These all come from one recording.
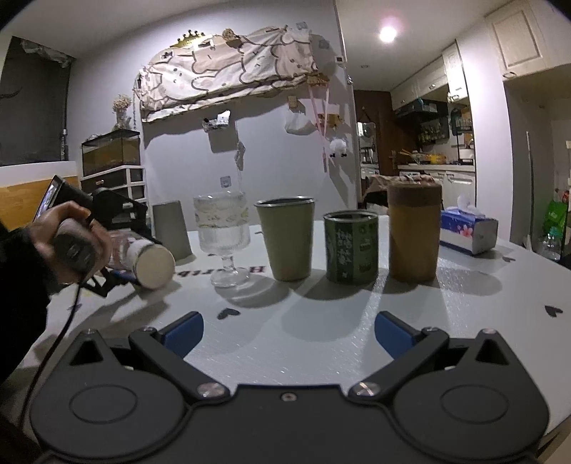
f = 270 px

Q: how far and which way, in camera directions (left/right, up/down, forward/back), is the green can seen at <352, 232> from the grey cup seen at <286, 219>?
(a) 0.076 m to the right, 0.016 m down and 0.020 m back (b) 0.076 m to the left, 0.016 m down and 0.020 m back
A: a
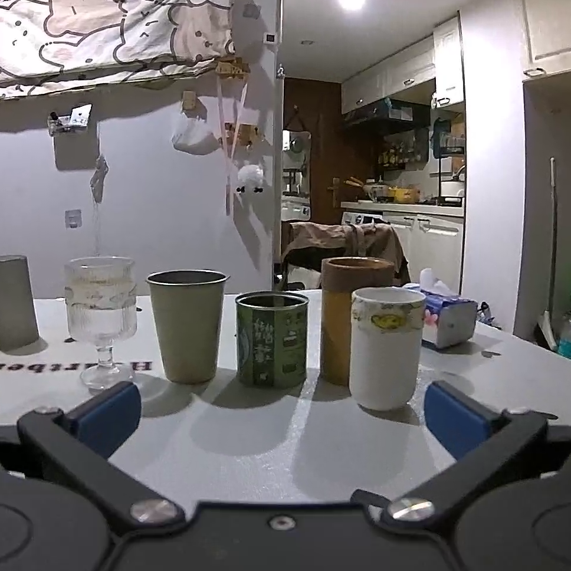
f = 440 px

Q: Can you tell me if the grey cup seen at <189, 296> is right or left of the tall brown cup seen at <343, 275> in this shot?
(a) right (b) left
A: b
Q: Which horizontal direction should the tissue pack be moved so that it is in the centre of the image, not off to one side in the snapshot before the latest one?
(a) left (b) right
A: a
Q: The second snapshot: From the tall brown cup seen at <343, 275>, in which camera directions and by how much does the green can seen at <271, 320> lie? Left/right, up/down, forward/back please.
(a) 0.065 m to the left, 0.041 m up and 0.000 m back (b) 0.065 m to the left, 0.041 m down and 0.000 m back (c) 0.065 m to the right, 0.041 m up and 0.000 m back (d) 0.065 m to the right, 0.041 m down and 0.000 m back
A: b
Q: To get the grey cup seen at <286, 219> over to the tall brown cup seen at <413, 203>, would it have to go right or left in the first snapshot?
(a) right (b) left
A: a
